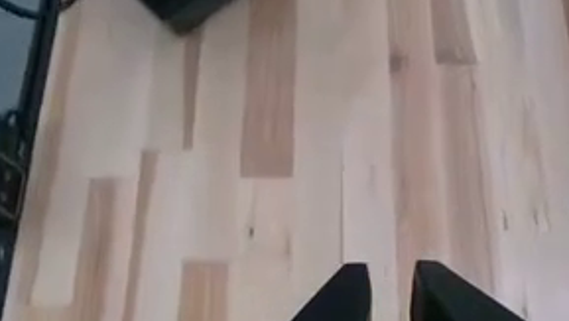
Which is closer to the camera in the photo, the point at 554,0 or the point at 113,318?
the point at 113,318

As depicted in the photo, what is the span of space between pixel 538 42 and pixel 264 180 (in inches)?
11.52

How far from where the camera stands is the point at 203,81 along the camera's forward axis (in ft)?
1.981

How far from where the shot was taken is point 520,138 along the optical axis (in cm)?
56.0

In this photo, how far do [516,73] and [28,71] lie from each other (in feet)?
1.498

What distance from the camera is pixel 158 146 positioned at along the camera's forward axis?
57.9 centimetres

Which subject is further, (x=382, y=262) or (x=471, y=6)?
(x=471, y=6)

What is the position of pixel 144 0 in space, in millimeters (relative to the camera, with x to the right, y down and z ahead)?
(-127, -146, 606)

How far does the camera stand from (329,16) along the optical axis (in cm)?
62.7

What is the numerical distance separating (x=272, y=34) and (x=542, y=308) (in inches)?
13.62

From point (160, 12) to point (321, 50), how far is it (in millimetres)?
152

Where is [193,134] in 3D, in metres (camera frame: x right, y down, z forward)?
(-0.079, -0.022, 0.581)

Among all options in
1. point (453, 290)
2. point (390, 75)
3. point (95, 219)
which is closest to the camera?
point (453, 290)

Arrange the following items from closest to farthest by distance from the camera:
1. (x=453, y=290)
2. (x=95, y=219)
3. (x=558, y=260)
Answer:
(x=453, y=290) < (x=558, y=260) < (x=95, y=219)

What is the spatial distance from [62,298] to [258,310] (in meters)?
0.159

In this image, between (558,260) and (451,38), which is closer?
(558,260)

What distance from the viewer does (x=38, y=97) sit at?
60.6 centimetres

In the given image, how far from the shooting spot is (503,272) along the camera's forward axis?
51.1cm

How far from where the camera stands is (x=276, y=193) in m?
0.552

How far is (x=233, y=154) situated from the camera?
0.570m

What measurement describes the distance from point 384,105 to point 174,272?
23.6 cm

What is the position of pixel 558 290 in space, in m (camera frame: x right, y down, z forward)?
(0.222, 0.106, 0.502)

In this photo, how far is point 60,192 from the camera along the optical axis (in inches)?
22.27
